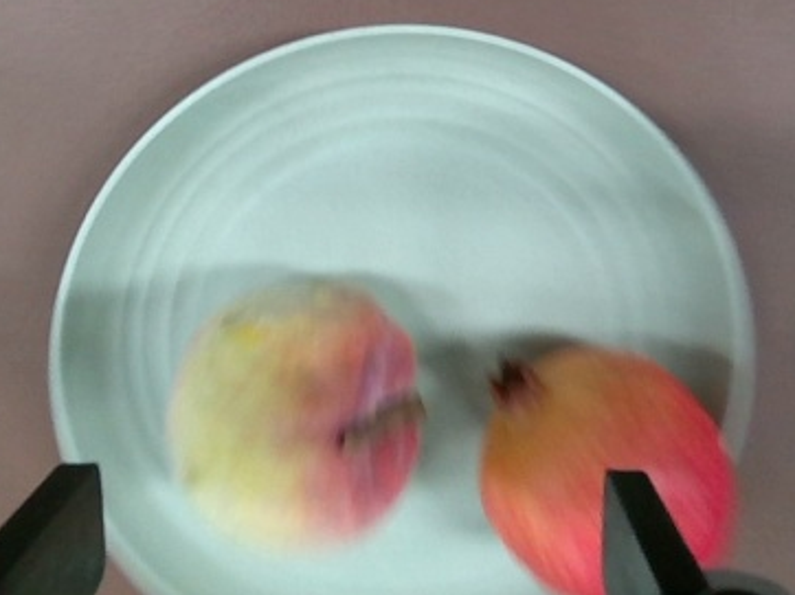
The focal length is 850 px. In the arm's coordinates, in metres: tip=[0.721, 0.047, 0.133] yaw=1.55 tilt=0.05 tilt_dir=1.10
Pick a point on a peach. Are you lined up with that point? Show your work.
Peach: pixel (295, 405)
Spot straight below the gripper: (365, 306)
Error right in the image ≈ -0.023 m
Error up in the image ≈ -0.022 m
Image right, in the arm's axes = (cos(yaw), sin(yaw)) = (cos(1.55), sin(1.55)) = (0.021, 1.000)
Image up, in the arm's axes = (-sin(yaw), cos(yaw)) = (-1.000, 0.021)
Move = error right × image right + error up × image up = -0.023 × (0.021, 1.000) + (-0.022) × (-1.000, 0.021) = (0.022, -0.023) m
Goal = tip + move = (0.721, 0.047) + (0.022, -0.023) = (0.743, 0.024) m
Length of the move = √(0.022² + (-0.023)²) = 0.032 m
Lined up (within 0.02 m)? 0.032 ≥ 0.02, so no
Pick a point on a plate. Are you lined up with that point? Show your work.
Plate: pixel (438, 165)
Spot straight below the gripper: (365, 306)
Error right in the image ≈ 0.025 m
Error up in the image ≈ 0.047 m
Image right, in the arm's axes = (cos(yaw), sin(yaw)) = (cos(1.55), sin(1.55)) = (0.021, 1.000)
Image up, in the arm's axes = (-sin(yaw), cos(yaw)) = (-1.000, 0.021)
Move = error right × image right + error up × image up = 0.025 × (0.021, 1.000) + 0.047 × (-1.000, 0.021) = (-0.046, 0.026) m
Goal = tip + move = (0.721, 0.047) + (-0.046, 0.026) = (0.675, 0.073) m
Length of the move = √((-0.046)² + 0.026²) = 0.053 m
Lined up (within 0.02 m)? 0.053 ≥ 0.02, so no
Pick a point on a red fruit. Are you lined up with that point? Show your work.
Red fruit: pixel (583, 411)
Spot straight below the gripper: (365, 306)
Error right in the image ≈ 0.066 m
Error up in the image ≈ -0.024 m
Image right, in the arm's axes = (cos(yaw), sin(yaw)) = (cos(1.55), sin(1.55)) = (0.021, 1.000)
Image up, in the arm's axes = (-sin(yaw), cos(yaw)) = (-1.000, 0.021)
Move = error right × image right + error up × image up = 0.066 × (0.021, 1.000) + (-0.024) × (-1.000, 0.021) = (0.025, 0.065) m
Goal = tip + move = (0.721, 0.047) + (0.025, 0.065) = (0.746, 0.112) m
Length of the move = √(0.025² + 0.065²) = 0.070 m
Lined up (within 0.02 m)? 0.070 ≥ 0.02, so no
